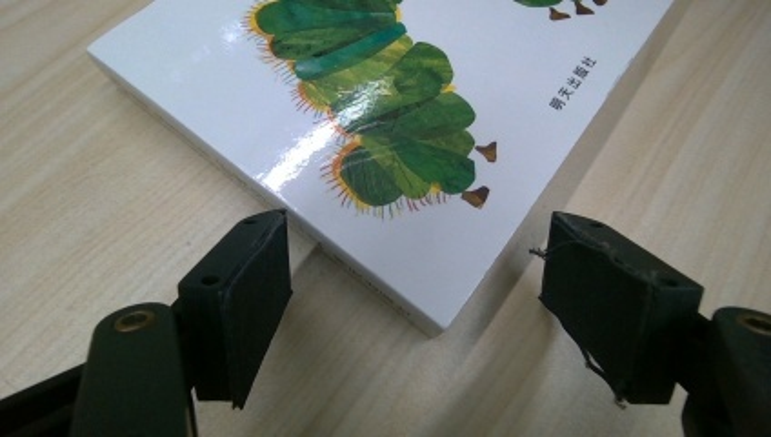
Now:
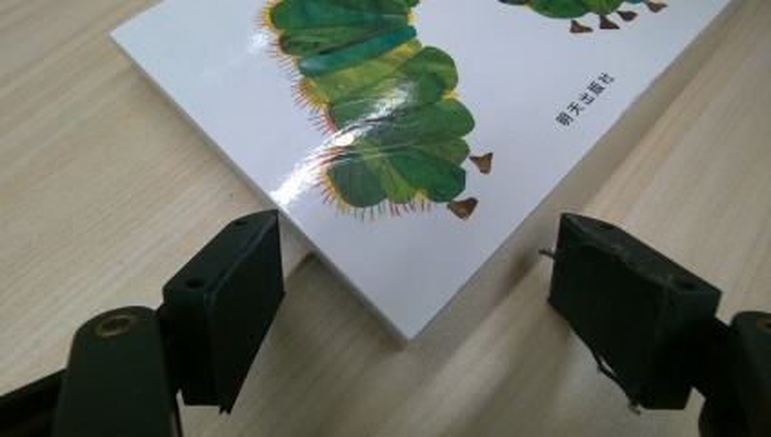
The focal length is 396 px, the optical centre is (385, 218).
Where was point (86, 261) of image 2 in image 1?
[152, 243]
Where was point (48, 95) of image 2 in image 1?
[88, 81]
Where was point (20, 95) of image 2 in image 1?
[60, 81]
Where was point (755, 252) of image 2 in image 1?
out of view
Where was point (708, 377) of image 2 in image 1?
on the gripper
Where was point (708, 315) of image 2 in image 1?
on the gripper
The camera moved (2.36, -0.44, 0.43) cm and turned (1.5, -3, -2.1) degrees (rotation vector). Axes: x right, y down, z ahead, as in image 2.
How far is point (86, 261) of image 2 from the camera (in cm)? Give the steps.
Match in image 1: (152, 243)
Lens distortion: small
Corrected for the turn = (152, 243) rotated by (-1.5, 3, 2.1) degrees = (178, 245)
Shift in x = 178 − 86 = 92 px
Pixels from centre = 178 − 385 = -207 px
Depth = (focal length × move right − pixels from centre × move ahead) / shift = (396 × 2.36 − (-207) × 0.43) / 92 = (934.56 − (-89.01)) / 92 = 1023.57 / 92 = 11.1 cm
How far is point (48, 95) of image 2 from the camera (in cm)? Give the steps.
Match in image 1: (88, 81)
Lens distortion: small
Corrected for the turn = (88, 81) rotated by (-1.5, 3, 2.1) degrees = (126, 87)
Shift in x = 126 − 48 = 78 px
Pixels from centre = 126 − 385 = -259 px
Depth = (focal length × move right − pixels from centre × move ahead) / shift = (396 × 2.36 − (-259) × 0.43) / 78 = (934.56 − (-111.37)) / 78 = 1045.93 / 78 = 13.4 cm
